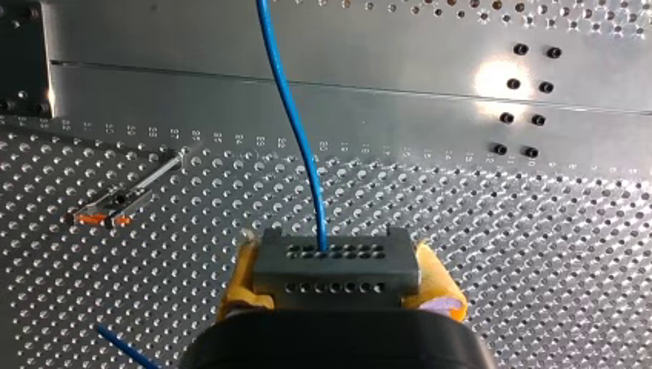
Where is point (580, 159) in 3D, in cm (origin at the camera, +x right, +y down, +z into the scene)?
(24.2, -3.7, 44.5)

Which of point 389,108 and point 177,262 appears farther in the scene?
point 177,262

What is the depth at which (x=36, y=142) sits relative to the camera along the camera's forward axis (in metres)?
0.435

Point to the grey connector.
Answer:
[335,257]

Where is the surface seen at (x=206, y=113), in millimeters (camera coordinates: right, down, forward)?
(-112, -78, 429)

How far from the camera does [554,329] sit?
0.504 meters

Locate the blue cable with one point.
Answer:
(297,128)

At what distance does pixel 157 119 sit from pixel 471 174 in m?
0.302

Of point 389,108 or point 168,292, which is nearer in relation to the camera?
point 389,108

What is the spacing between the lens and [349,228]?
466 mm

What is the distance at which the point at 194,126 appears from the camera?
432 mm

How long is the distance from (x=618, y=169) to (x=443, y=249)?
0.600ft

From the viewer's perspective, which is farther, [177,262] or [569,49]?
[177,262]

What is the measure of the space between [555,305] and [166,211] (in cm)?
41.6

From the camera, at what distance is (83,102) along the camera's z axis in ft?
1.392

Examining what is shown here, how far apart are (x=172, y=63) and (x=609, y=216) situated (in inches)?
17.47

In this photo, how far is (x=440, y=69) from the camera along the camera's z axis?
41.8 cm

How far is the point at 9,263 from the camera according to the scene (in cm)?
47.4

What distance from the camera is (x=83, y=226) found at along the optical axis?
0.463 m
